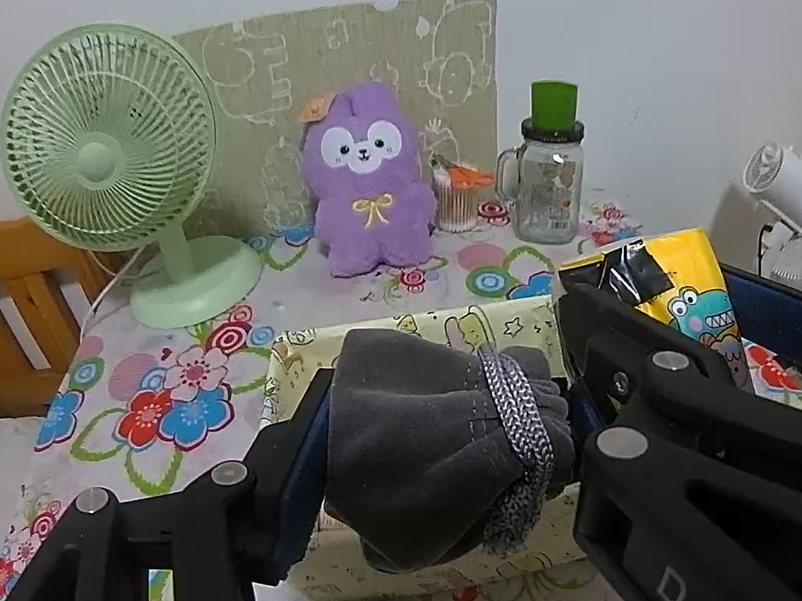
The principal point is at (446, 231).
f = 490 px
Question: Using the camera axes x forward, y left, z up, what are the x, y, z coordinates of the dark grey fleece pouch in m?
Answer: (0.093, 0.007, -0.041)

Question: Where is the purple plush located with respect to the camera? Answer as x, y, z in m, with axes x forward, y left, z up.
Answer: (0.517, 0.082, 0.048)

